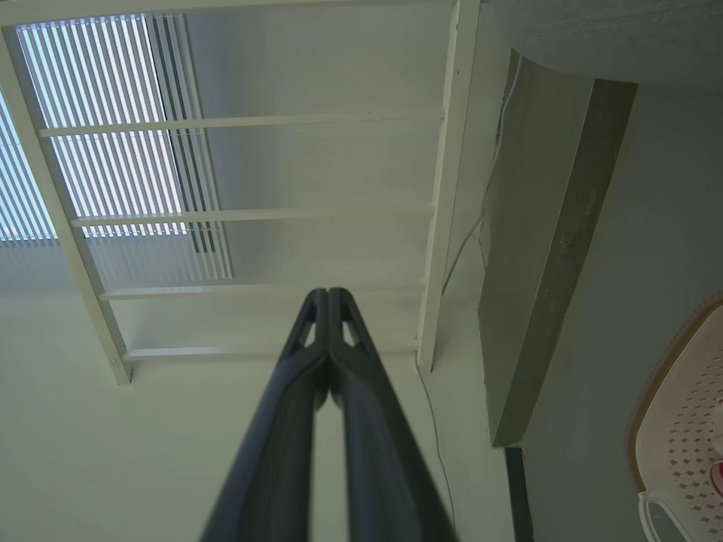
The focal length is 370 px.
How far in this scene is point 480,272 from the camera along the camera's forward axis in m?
1.146

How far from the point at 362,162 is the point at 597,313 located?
2.100 feet

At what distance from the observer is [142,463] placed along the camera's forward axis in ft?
3.003

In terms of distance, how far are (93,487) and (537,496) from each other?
114.7 centimetres

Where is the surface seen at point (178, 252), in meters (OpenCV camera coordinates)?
(-0.527, -0.053, 1.001)

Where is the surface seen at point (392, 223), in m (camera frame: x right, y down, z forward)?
(0.088, -0.138, 1.083)

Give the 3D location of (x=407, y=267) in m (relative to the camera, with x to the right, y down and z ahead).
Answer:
(0.135, -0.009, 1.122)

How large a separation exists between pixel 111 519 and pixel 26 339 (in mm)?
587

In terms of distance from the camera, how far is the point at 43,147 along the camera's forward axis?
68.6cm

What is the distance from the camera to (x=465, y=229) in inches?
42.96

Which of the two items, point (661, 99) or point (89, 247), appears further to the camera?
point (89, 247)

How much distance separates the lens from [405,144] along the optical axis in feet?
3.272

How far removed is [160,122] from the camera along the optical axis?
2.417 feet

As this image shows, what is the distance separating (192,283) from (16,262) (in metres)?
0.607

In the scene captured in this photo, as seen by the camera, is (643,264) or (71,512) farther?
(71,512)

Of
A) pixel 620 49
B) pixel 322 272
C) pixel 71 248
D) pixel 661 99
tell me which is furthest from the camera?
pixel 322 272

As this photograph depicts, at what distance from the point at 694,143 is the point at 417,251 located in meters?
0.662

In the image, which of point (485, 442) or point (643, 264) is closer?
point (643, 264)

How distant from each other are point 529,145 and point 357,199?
44.8 centimetres

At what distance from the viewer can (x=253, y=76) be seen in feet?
2.851

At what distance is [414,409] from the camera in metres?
1.015

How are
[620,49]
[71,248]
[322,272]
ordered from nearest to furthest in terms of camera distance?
1. [620,49]
2. [71,248]
3. [322,272]

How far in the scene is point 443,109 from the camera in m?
0.739
